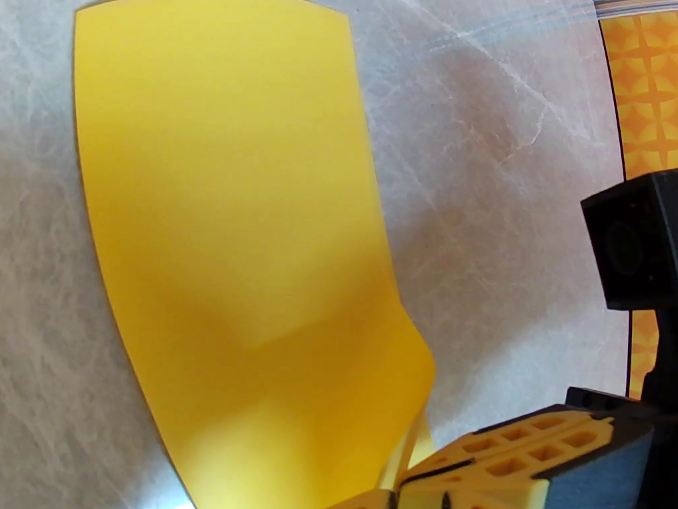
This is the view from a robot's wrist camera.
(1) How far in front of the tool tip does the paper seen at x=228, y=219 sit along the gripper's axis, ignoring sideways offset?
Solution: 1.8 inches.
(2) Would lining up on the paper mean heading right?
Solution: No.
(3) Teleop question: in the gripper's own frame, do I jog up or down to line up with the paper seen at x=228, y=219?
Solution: Up.
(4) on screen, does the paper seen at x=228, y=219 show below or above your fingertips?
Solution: Above.
